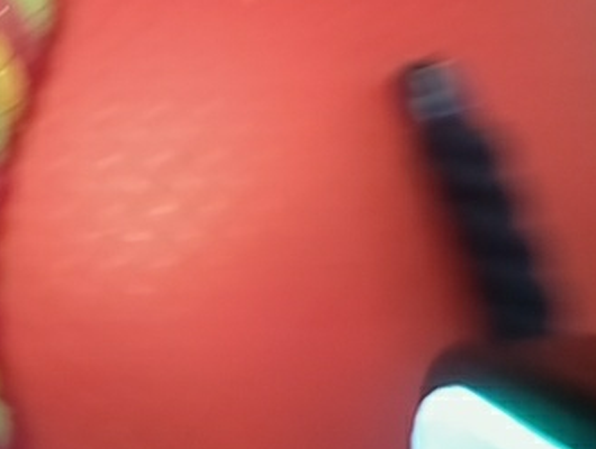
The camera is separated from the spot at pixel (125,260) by 128 mm.
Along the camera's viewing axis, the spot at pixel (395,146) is 137 mm out.
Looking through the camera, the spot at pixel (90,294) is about 126 mm away.
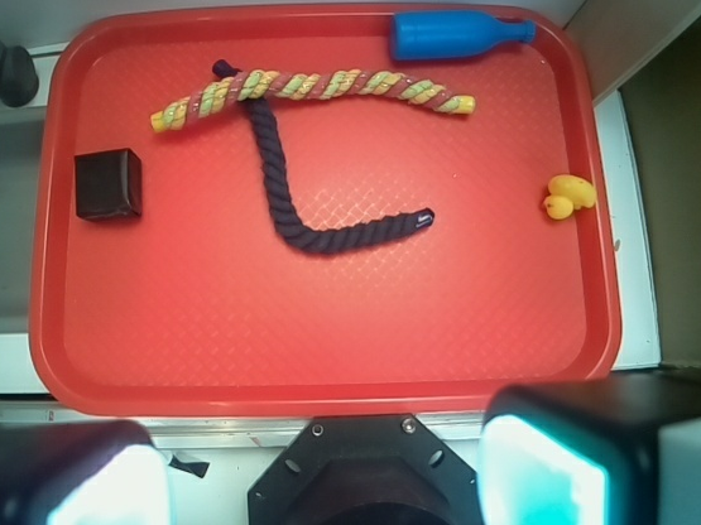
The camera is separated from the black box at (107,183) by 273 mm.
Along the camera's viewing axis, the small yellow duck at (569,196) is 304 mm out.
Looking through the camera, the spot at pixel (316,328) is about 289 mm away.
